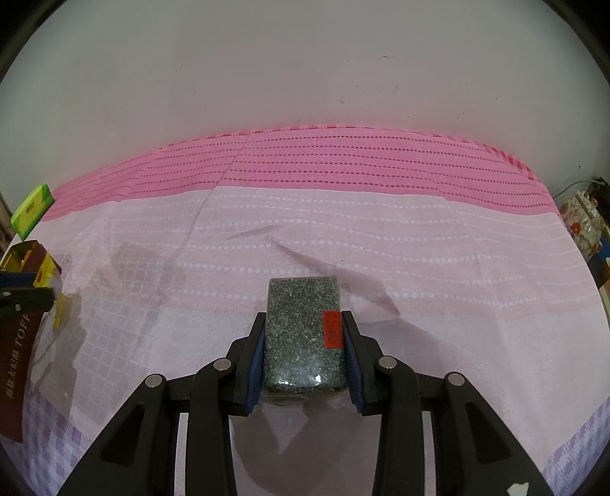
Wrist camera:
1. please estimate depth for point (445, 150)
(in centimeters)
24
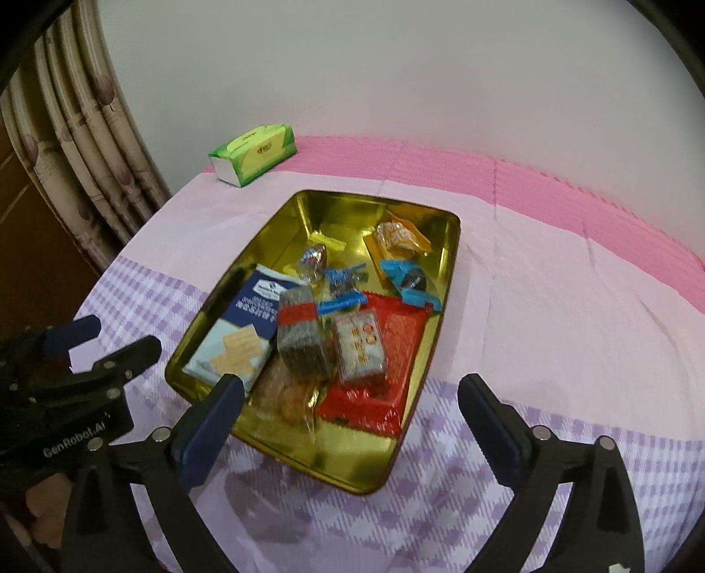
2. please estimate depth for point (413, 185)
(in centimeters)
34
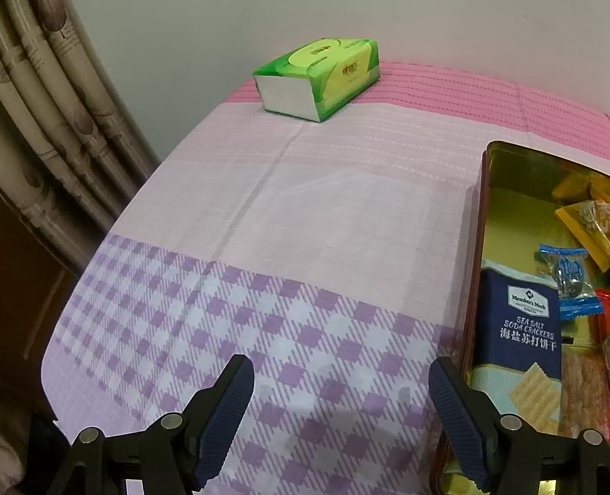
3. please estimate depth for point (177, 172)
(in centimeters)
34
